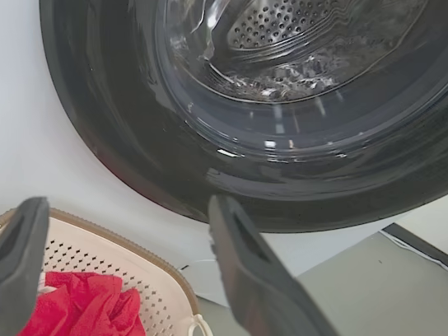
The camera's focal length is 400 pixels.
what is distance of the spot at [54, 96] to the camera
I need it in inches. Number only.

16.2

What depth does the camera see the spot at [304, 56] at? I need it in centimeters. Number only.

46.4

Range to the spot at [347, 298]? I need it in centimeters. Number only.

112.9

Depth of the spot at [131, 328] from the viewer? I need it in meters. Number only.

0.502

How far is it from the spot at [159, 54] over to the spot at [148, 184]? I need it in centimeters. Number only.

15.0

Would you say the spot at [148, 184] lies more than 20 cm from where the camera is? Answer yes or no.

Yes.

